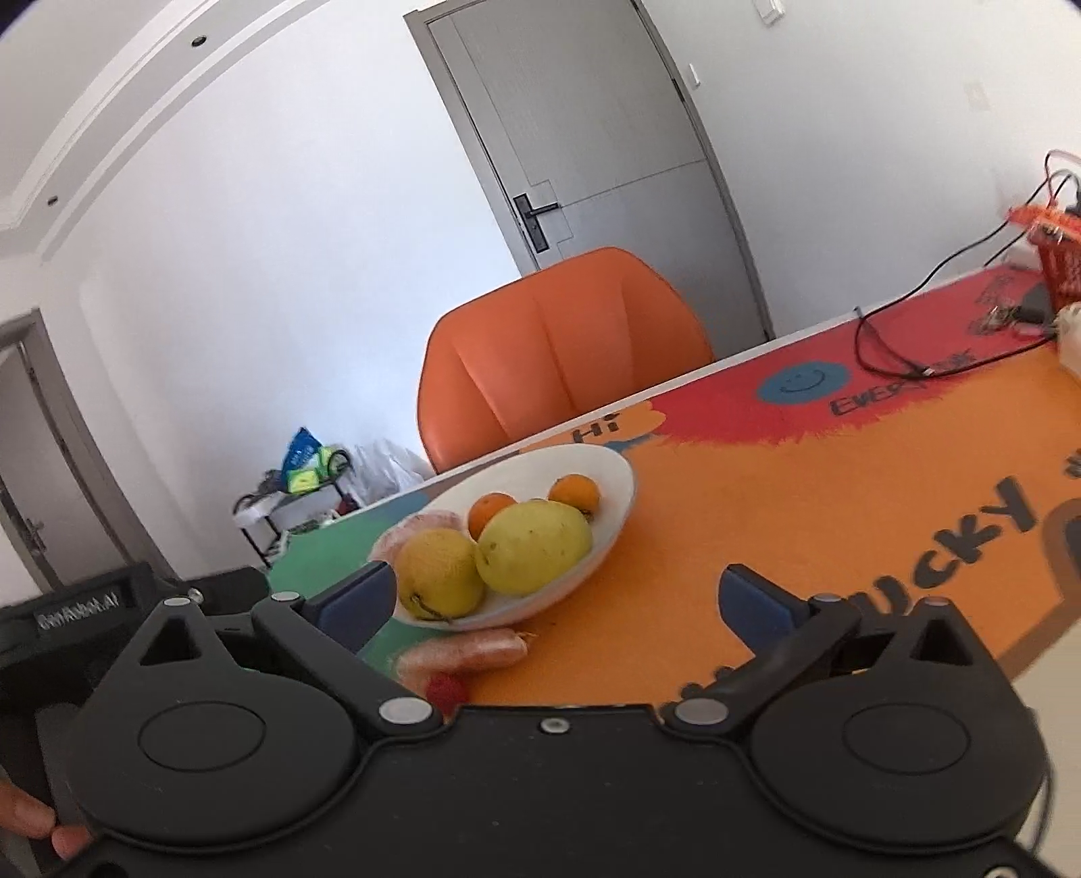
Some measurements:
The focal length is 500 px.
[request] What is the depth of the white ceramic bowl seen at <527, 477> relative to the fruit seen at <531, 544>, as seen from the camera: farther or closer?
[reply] Farther
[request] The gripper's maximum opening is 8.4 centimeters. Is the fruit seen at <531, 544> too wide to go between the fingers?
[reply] No
